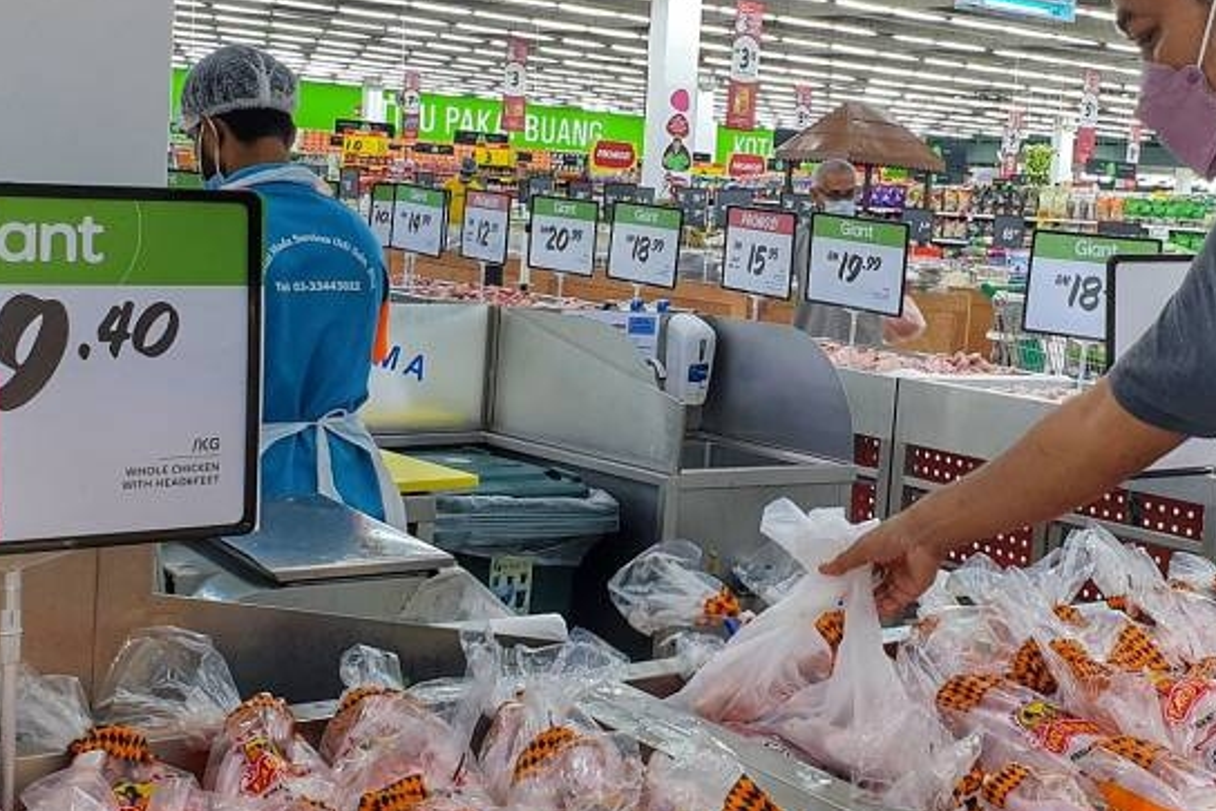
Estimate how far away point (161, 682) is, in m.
2.027
